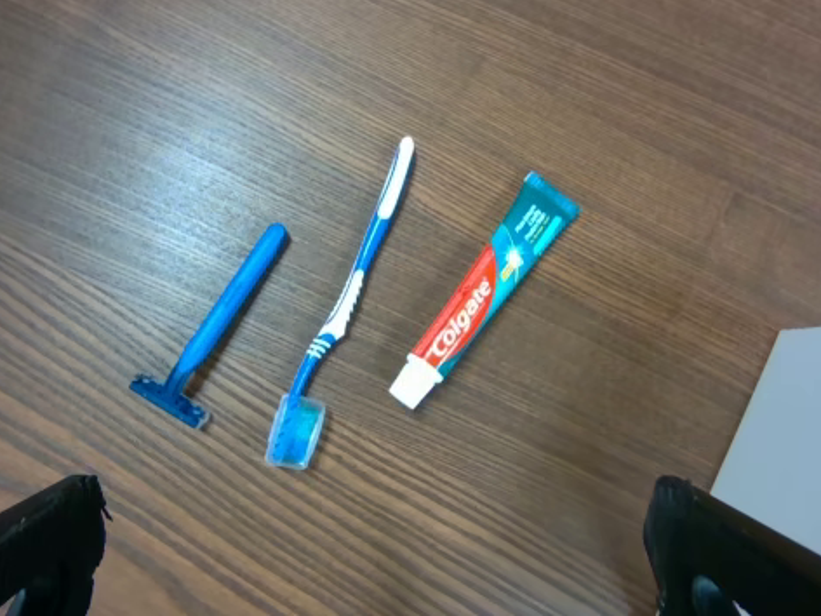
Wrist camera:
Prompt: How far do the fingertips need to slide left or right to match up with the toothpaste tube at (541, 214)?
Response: Right: 89 millimetres.

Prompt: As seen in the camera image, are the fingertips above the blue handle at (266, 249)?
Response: No.

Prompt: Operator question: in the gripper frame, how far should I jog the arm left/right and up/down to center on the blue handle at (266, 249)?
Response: Left: 58 millimetres, down: 32 millimetres.

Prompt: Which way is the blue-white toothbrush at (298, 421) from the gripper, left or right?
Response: Left.

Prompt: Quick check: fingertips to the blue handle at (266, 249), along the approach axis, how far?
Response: 206 millimetres.

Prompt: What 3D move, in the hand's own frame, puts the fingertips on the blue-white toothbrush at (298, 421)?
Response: Left: 39 millimetres, down: 104 millimetres, forward: 156 millimetres.

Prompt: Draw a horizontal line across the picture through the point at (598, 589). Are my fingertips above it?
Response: Yes.

